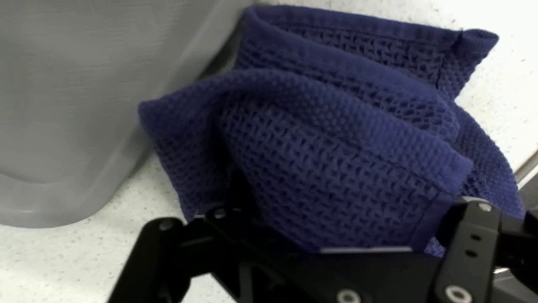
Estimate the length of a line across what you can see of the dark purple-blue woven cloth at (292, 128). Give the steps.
Real span ≈ 16.4 cm
Opposite edges: (142, 123), (486, 135)
Span in pixels = √((486 − 142)² + (135 − 123)²) = 344 px
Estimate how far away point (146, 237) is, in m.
0.100
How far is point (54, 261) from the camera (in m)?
0.207
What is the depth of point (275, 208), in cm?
11.7
